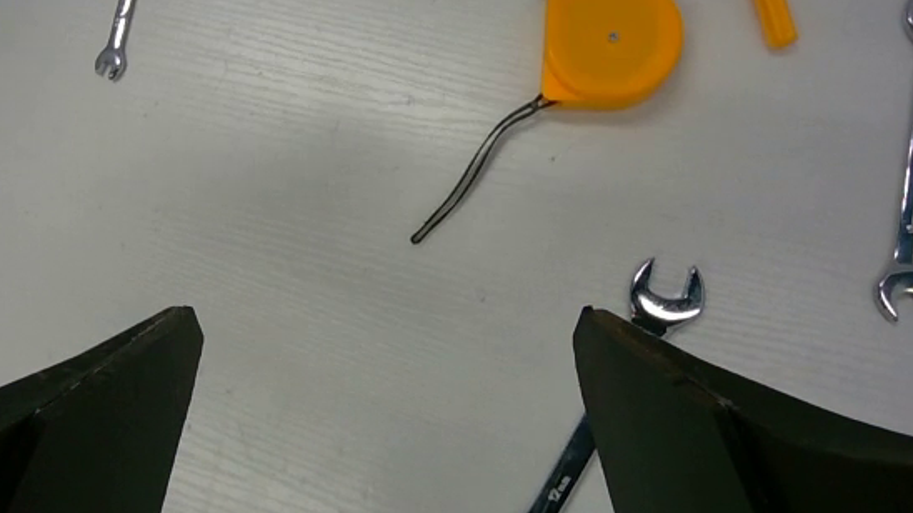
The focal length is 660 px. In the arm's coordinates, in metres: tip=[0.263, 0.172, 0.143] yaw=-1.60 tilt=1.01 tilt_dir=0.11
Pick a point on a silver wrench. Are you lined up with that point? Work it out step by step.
Silver wrench: pixel (900, 282)
Where the gripper would land, going straight down: (460, 323)
Gap right in the image ≈ 0.171 m
Gap up in the image ≈ 0.015 m
Image right, in the arm's axes = (cos(yaw), sin(yaw)) = (cos(-1.60), sin(-1.60)) = (-0.029, -1.000)
Image up, in the arm's axes = (-sin(yaw), cos(yaw)) = (1.000, -0.029)
Move = gap right × image right + gap up × image up = 0.171 × (-0.029, -1.000) + 0.015 × (1.000, -0.029) = (0.010, -0.171) m
New position = tip + move = (0.263, 0.172) + (0.010, -0.171) = (0.273, 0.001) m
Distance to move = √(0.010² + (-0.171)²) = 0.171 m
Lined up (within 0.02 m)? 0.171 ≥ 0.02, so no
